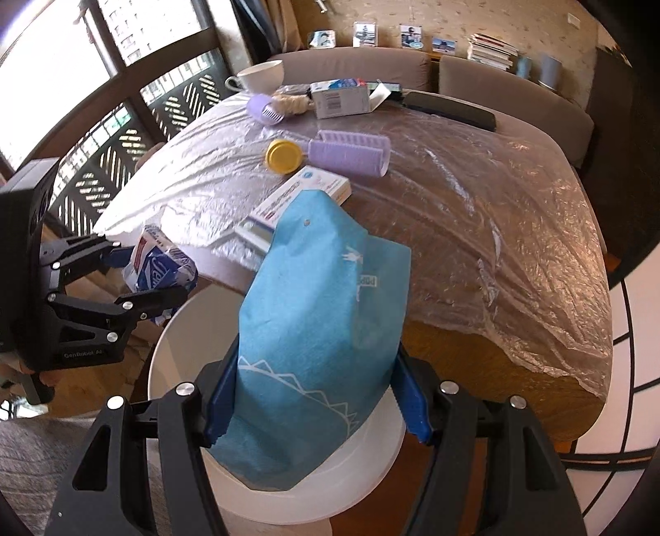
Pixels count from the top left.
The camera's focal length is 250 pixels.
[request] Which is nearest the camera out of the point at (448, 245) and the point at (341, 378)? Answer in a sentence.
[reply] In the depth comparison of the point at (448, 245) and the point at (341, 378), the closer one is the point at (341, 378).
